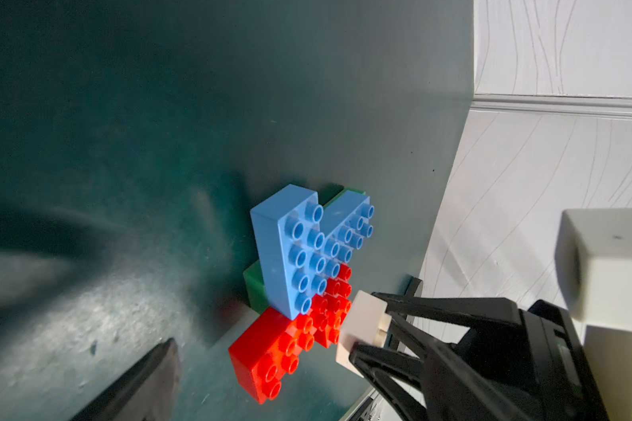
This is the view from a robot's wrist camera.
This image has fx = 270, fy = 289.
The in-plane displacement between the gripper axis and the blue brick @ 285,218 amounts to 0.8 centimetres to the left and 2.8 centimetres up.
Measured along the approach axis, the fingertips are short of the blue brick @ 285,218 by 4.9 centimetres.
